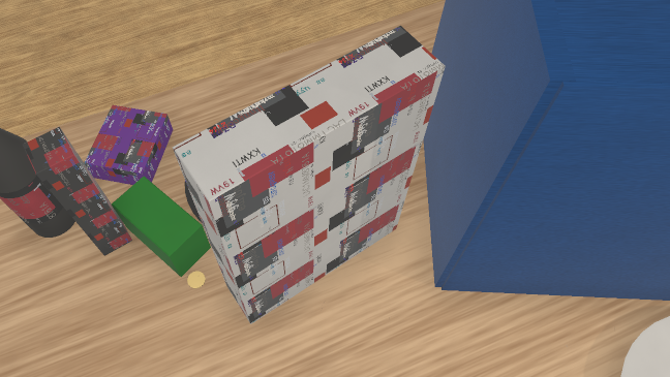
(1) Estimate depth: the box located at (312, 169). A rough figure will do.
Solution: 426 mm
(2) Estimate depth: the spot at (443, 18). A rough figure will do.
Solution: 650 mm
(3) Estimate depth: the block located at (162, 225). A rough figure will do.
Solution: 607 mm
